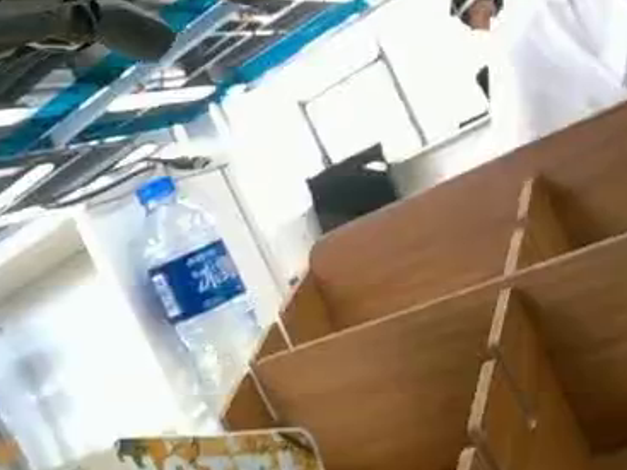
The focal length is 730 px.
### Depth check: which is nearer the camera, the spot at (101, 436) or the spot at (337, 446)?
spot at (337, 446)

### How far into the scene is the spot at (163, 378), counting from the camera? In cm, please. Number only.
53.0

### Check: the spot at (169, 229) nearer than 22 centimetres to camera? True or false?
false

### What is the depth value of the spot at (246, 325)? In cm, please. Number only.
53.2

